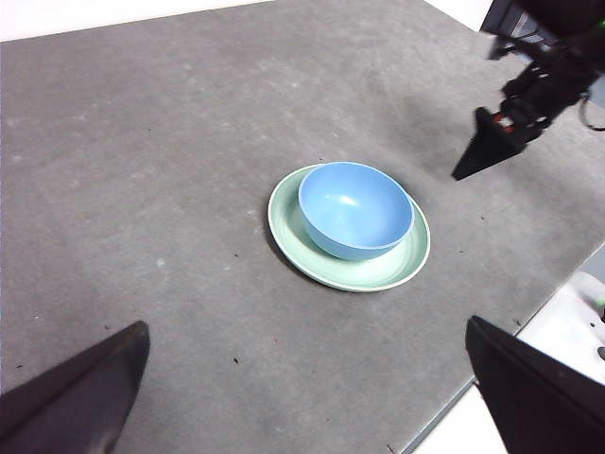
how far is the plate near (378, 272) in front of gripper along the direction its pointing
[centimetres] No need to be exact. ~34 centimetres
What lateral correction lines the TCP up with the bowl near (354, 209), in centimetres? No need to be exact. 6 centimetres to the right
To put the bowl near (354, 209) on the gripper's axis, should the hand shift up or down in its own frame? down
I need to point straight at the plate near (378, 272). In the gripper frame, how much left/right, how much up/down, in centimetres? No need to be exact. 8 centimetres to the right; 15 centimetres down
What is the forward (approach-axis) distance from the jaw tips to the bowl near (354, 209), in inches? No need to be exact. ~16 inches
